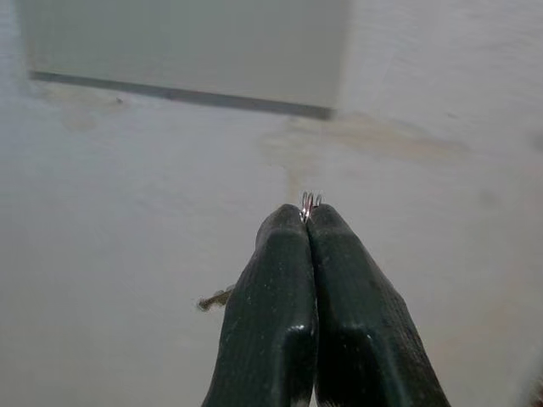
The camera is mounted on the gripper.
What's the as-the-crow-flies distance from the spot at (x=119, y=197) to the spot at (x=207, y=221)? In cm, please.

12.1

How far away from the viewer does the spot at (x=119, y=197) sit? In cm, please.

43.8

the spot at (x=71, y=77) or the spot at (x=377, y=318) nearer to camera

spot at (x=377, y=318)

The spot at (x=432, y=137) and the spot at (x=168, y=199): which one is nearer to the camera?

spot at (x=432, y=137)

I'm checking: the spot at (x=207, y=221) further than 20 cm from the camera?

Yep.

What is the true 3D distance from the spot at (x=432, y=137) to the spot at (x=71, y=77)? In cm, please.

40.1

